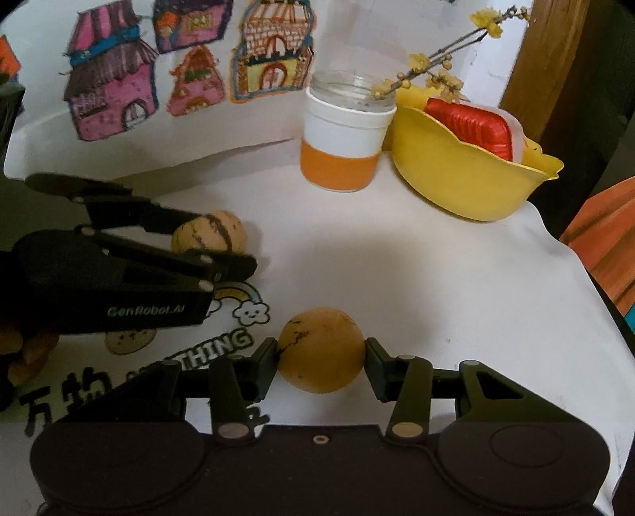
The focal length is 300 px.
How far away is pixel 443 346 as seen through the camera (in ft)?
0.639

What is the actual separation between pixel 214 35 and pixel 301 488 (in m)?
0.259

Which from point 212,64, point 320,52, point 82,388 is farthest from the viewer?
point 320,52

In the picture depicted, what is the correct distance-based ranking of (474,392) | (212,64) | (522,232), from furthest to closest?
(522,232)
(212,64)
(474,392)

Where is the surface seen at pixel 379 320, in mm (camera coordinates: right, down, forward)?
(41, 32, 202)

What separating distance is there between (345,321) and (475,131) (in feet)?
0.754

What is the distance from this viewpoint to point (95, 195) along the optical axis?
0.433 ft

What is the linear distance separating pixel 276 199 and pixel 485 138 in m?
0.205

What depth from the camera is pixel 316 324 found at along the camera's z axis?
0.429 feet

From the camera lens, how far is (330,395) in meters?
0.163

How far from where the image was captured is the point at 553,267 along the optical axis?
10.88 inches

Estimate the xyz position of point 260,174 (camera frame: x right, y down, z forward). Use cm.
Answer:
(-6.1, -10.1, 28.7)

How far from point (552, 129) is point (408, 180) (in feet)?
0.893

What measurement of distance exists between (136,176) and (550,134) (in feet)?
1.732

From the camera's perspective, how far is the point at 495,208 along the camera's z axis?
0.257m

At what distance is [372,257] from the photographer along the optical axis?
240 millimetres

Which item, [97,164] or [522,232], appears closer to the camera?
[97,164]

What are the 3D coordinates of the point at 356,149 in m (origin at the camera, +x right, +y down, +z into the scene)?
(0.032, -0.111, 0.248)

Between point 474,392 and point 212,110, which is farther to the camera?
point 212,110

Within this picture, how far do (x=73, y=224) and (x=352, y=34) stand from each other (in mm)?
287

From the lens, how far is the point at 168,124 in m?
0.194

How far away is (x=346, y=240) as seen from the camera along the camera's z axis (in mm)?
247
